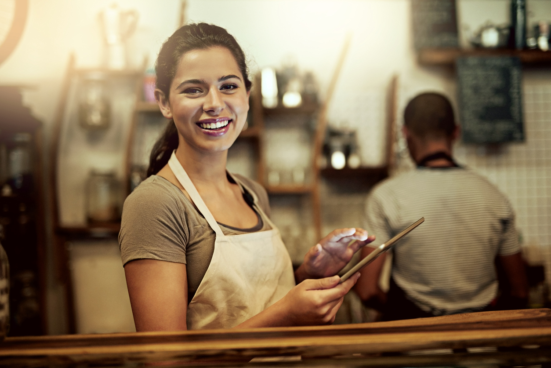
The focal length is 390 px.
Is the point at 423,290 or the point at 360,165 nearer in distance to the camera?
the point at 423,290

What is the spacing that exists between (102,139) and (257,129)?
1242mm

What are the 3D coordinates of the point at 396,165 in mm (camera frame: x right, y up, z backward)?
(934, 139, -2984)

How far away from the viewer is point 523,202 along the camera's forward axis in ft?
9.96

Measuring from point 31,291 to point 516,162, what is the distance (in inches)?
145

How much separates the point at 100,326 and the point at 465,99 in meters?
3.22

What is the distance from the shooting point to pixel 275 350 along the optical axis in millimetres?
535

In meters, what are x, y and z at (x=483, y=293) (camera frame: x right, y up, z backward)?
(0.87, -0.46, -1.61)

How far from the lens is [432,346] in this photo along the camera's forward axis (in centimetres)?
56

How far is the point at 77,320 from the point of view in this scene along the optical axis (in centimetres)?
286

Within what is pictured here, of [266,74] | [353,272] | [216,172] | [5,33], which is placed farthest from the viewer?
[266,74]

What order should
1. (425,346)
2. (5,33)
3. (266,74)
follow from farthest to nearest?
(266,74) → (5,33) → (425,346)

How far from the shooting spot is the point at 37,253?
102 inches

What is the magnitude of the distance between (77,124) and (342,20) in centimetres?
220

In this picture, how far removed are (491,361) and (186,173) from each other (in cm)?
72

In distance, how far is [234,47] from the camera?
920 millimetres

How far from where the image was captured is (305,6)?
9.80 ft

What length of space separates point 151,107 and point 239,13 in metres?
0.94

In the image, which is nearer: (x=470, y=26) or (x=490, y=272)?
(x=490, y=272)

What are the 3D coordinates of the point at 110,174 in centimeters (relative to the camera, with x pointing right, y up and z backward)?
(-118, 7, -276)

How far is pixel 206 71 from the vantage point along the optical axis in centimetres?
85

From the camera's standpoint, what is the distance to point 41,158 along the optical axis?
2.62m

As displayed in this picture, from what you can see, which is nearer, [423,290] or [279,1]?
[423,290]
